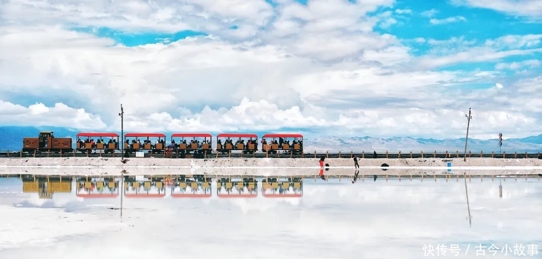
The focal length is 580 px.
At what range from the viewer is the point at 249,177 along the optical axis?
5425 centimetres

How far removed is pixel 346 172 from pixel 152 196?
105 feet

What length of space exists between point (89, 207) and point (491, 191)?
84.7 feet

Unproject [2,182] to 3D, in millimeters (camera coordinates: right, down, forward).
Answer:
(-22058, 4387, 47344)

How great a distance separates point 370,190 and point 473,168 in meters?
41.1

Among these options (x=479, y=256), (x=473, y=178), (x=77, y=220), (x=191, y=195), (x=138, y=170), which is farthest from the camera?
(x=138, y=170)

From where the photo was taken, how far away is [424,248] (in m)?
18.5

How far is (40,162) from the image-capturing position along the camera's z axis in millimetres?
78688

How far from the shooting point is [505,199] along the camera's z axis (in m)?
33.4

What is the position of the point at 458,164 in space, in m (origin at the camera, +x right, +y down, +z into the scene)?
(25.80, 4.86, 79.19)

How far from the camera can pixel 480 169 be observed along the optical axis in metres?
72.4

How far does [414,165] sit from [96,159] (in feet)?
142

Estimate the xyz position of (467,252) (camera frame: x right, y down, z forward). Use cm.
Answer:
(610, 382, 1788)

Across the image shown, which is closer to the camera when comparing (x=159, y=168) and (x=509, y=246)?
(x=509, y=246)

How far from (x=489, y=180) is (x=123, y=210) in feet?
113

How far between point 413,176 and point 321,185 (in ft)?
52.6

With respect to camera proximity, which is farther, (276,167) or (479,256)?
(276,167)

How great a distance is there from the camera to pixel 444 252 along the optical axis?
17.8 metres

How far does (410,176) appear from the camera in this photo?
5519 cm

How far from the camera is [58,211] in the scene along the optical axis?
28.3m

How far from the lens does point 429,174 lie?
59312mm

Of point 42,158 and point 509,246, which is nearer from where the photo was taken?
point 509,246

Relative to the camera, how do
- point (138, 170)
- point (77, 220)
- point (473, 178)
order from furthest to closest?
point (138, 170) > point (473, 178) > point (77, 220)
